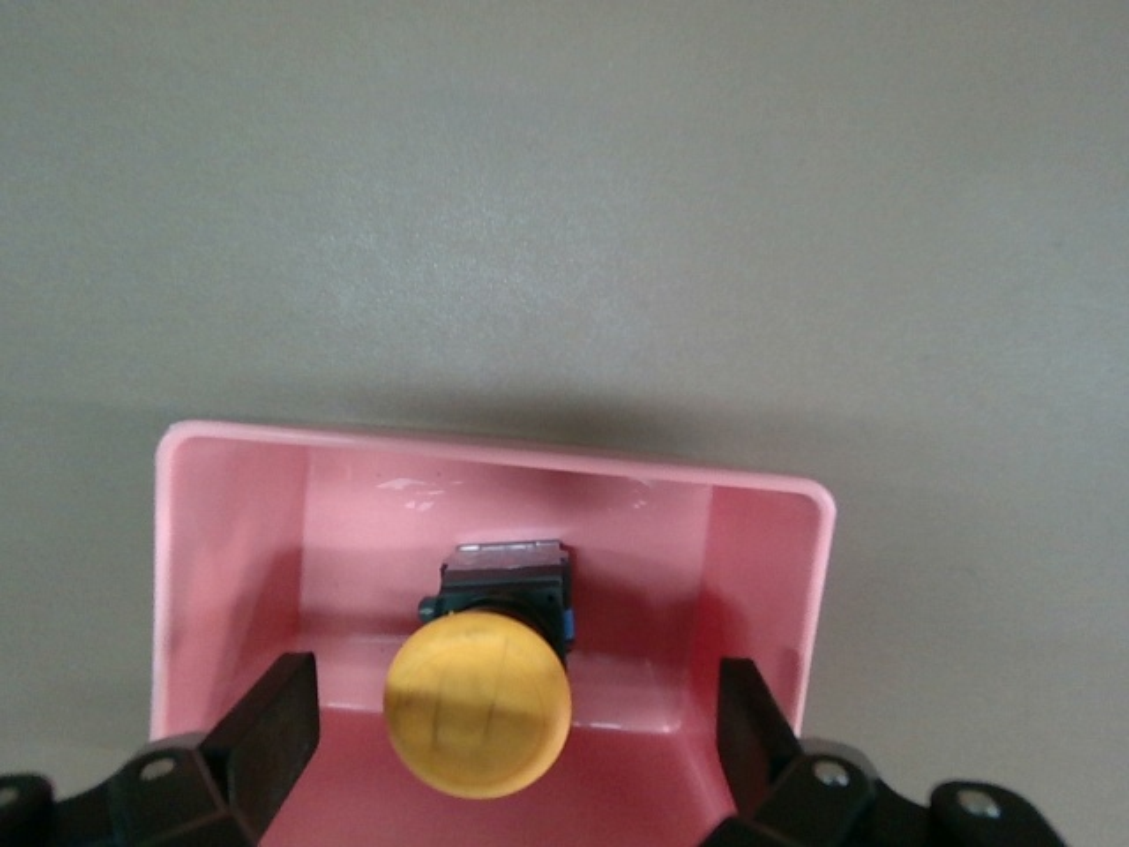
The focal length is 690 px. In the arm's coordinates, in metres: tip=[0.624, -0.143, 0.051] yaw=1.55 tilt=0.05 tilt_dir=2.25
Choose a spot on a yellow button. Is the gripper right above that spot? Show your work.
Yellow button: at (478, 704)
Going straight down, the gripper lands at: (523, 674)
Offset right in the picture ≈ -0.008 m
Offset up in the picture ≈ 0.007 m, ignoring height (the point only appears below the landing spot because of the viewpoint)
Picture right, in the arm's axes = (cos(yaw), sin(yaw)) = (cos(1.55), sin(1.55)) = (0.021, 1.000)
Picture up, in the arm's axes = (-sin(yaw), cos(yaw)) = (-1.000, 0.021)
Move = offset right × picture right + offset up × picture up = -0.008 × (0.021, 1.000) + 0.007 × (-1.000, 0.021) = (-0.007, -0.008) m
Goal = tip + move = (0.624, -0.143) + (-0.007, -0.008) = (0.617, -0.151) m
Length of the move = √((-0.007)² + (-0.008)²) = 0.011 m
Lined up (within 0.02 m)? 0.011 < 0.02, so yes
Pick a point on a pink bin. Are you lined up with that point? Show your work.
Pink bin: at (231, 532)
Going straight down, the gripper lands at: (523, 674)
Offset right in the picture ≈ -0.071 m
Offset up in the picture ≈ 0.035 m
Picture right, in the arm's axes = (cos(yaw), sin(yaw)) = (cos(1.55), sin(1.55)) = (0.021, 1.000)
Picture up, in the arm's axes = (-sin(yaw), cos(yaw)) = (-1.000, 0.021)
Move = offset right × picture right + offset up × picture up = -0.071 × (0.021, 1.000) + 0.035 × (-1.000, 0.021) = (-0.036, -0.070) m
Goal = tip + move = (0.624, -0.143) + (-0.036, -0.070) = (0.588, -0.213) m
Length of the move = √((-0.036)² + (-0.070)²) = 0.079 m
Lined up (within 0.02 m)? 0.079 ≥ 0.02, so no
